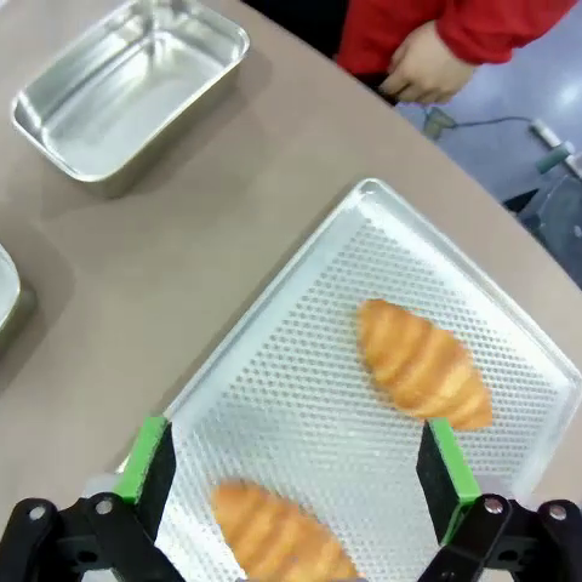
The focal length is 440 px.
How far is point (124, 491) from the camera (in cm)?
9.4
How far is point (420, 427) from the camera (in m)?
0.349
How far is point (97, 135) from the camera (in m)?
0.334
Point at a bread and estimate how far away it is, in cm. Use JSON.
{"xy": [417, 363], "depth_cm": 31.3}
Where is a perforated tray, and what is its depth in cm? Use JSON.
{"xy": [283, 411], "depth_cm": 33.2}
